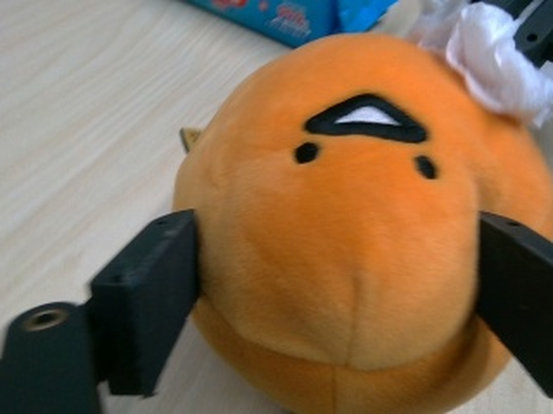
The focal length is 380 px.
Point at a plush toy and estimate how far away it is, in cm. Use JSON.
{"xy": [363, 233], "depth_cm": 7.4}
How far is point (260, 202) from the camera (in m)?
0.080
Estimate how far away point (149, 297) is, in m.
0.065
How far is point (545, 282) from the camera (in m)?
0.068
